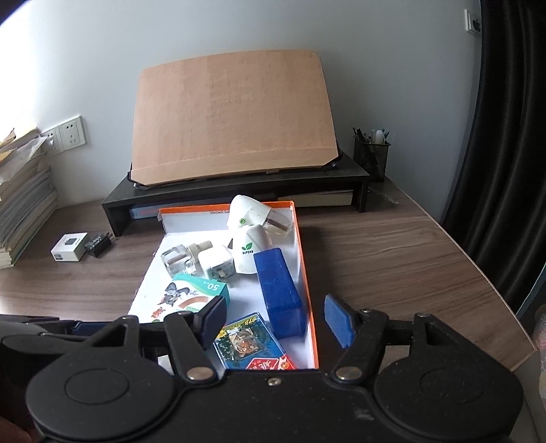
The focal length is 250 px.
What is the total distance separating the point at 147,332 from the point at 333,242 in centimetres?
34.3

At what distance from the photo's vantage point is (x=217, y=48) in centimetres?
43.8

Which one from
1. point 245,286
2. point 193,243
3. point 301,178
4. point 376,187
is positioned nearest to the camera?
point 245,286

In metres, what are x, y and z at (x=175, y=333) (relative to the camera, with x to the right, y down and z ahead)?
(-0.033, 0.032, 0.077)

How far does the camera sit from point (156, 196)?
1.302ft

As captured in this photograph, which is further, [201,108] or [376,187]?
[376,187]

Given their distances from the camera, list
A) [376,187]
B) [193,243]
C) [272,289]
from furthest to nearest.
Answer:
[376,187] > [193,243] > [272,289]

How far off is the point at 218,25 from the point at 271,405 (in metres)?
0.63

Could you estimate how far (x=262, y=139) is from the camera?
1.419 ft

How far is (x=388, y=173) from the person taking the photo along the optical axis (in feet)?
2.17

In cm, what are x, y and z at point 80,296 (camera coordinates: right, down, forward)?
(-30.1, 9.1, 30.4)

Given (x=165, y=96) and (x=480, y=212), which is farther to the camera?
(x=480, y=212)

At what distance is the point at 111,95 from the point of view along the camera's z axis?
1.485 ft

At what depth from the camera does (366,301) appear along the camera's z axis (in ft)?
0.96

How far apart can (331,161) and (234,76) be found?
255 millimetres

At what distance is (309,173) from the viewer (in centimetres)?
42.4

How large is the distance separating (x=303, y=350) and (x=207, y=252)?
181 millimetres

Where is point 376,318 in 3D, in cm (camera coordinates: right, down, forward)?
(3.8, 3.0, 8.6)

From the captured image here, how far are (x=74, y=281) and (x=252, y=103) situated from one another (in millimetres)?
452

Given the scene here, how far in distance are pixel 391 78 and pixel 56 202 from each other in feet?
3.35

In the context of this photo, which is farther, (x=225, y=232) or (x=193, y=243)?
(x=225, y=232)

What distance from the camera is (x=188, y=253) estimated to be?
1.095ft

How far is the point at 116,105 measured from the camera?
1.545ft
